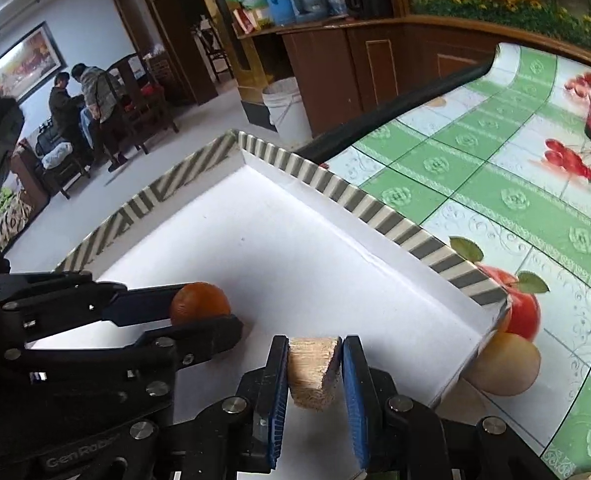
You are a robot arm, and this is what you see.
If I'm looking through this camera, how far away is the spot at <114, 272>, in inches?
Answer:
8.3 in.
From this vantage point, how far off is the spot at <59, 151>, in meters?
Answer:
2.481 m.
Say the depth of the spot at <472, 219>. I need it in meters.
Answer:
0.173 m.
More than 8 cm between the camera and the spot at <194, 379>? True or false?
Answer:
True.
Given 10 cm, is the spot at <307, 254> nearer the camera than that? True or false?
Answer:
False.
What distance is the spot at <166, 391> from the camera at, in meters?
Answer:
0.081 m.
